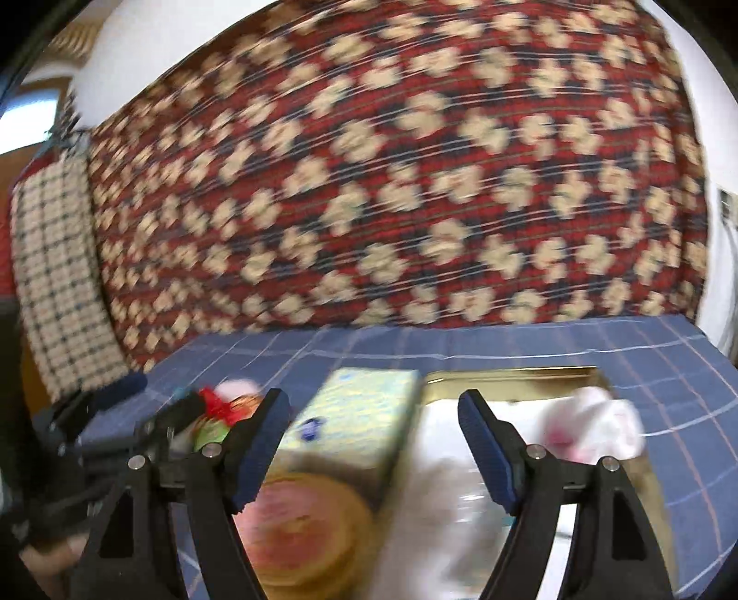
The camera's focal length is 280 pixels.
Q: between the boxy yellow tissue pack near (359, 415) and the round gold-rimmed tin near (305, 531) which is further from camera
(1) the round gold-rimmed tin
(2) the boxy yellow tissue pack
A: 2
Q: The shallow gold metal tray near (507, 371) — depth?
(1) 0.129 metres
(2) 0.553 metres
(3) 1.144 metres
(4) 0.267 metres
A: 4
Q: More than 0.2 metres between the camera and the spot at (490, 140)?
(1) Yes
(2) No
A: 1
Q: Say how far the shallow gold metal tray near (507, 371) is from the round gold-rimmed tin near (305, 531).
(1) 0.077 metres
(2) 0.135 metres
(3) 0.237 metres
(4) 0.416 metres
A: 3
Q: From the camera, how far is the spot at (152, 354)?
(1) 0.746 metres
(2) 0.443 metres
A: 1
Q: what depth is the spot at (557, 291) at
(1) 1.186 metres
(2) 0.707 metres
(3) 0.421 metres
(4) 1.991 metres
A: 3
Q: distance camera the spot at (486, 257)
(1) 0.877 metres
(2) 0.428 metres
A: 2
